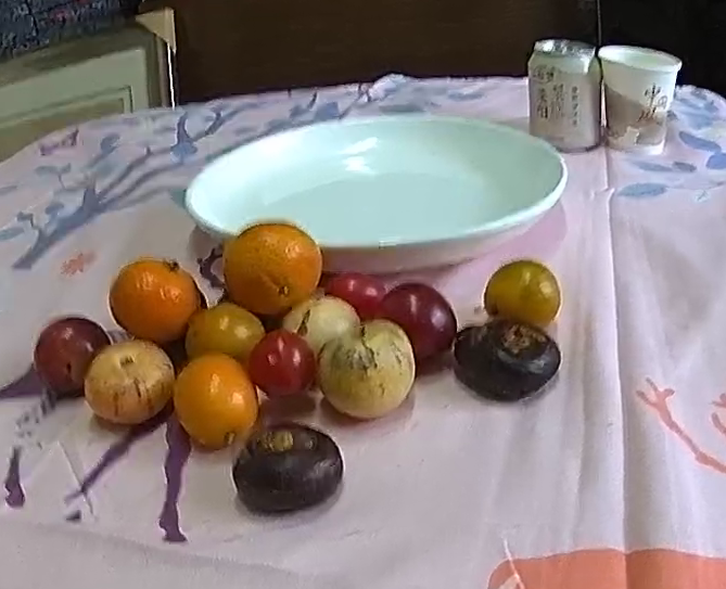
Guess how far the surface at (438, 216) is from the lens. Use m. approximately 0.439 m
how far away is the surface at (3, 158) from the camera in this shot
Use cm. approximately 141.9 cm
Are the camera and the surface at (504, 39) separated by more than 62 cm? yep
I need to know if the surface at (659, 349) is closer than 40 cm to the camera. yep
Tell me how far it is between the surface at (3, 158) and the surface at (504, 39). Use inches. approximately 45.1 in
